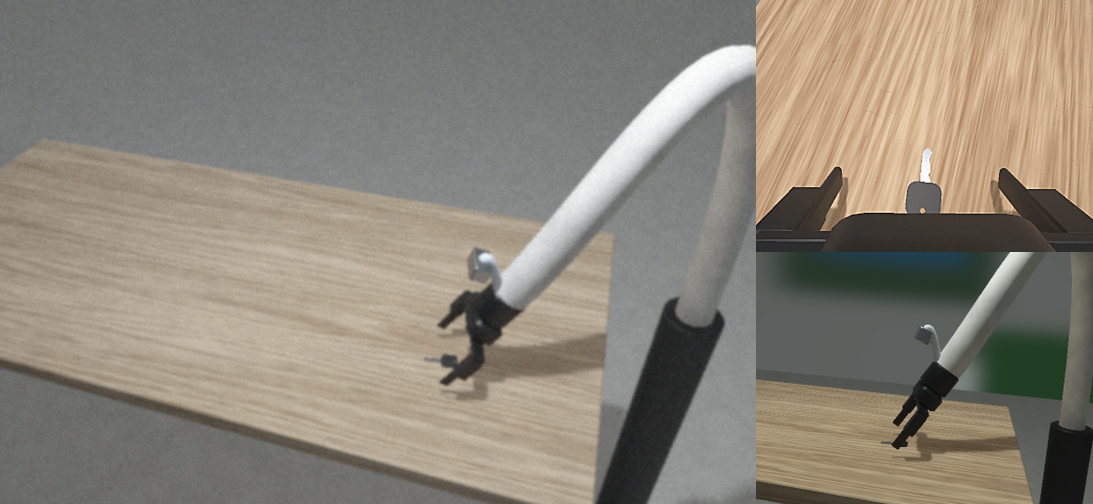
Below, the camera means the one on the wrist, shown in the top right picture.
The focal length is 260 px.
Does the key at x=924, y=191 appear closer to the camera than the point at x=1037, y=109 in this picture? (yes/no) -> yes
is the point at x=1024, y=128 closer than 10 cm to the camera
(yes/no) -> no
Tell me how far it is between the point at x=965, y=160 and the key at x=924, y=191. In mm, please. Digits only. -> 40
